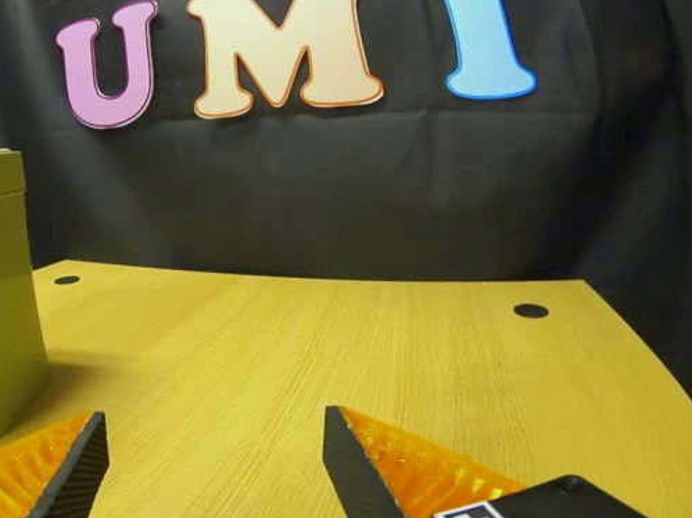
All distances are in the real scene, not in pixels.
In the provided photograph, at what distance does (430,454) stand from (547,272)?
763mm

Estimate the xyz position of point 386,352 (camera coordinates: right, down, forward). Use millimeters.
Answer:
(53, 126, 544)

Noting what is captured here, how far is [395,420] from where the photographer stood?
397 millimetres

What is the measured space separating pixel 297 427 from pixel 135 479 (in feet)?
0.500

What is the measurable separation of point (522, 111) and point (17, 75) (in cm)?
119.8

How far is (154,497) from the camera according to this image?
271 millimetres

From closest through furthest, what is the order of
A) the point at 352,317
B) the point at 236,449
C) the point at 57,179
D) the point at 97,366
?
the point at 236,449, the point at 97,366, the point at 352,317, the point at 57,179

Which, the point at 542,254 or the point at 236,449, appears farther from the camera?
the point at 542,254

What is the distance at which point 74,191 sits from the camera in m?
0.936

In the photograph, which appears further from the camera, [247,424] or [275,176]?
[275,176]

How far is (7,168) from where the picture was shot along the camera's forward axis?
0.314 meters

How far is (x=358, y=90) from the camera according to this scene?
2.519ft

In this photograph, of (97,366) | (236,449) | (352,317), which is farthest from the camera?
(352,317)

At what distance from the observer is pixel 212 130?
83.4 centimetres

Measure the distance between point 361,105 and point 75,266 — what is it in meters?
0.762

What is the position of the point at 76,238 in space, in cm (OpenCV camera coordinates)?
(-65.1, -5.8, 97.3)

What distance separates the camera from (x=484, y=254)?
2.637ft

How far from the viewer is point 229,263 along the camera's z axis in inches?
35.61

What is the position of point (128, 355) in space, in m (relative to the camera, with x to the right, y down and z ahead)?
(-0.262, 0.138, 0.504)

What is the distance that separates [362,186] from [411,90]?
0.214 m

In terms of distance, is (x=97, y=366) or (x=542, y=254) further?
(x=542, y=254)

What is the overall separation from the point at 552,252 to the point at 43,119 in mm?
1189

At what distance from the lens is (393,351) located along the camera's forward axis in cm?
54.5
